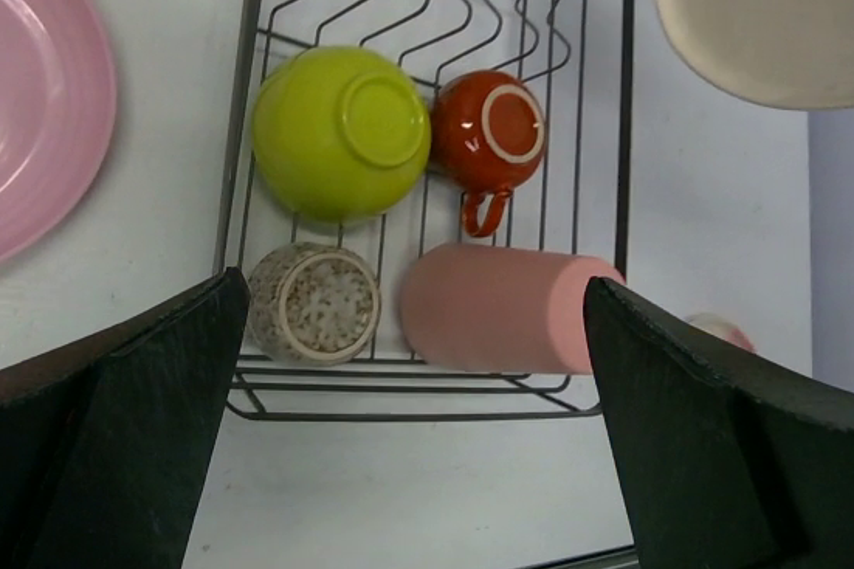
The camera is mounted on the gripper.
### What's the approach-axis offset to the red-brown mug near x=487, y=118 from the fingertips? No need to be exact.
The approach depth from the fingertips to the red-brown mug near x=487, y=118 is about 20 cm.

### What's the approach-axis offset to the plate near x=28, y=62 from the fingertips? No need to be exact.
The approach depth from the fingertips to the plate near x=28, y=62 is about 17 cm.

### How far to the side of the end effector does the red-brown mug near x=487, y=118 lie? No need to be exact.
To line the gripper up with the red-brown mug near x=487, y=118, it needs to move 3 cm to the right.

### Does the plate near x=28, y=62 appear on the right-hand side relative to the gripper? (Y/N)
N

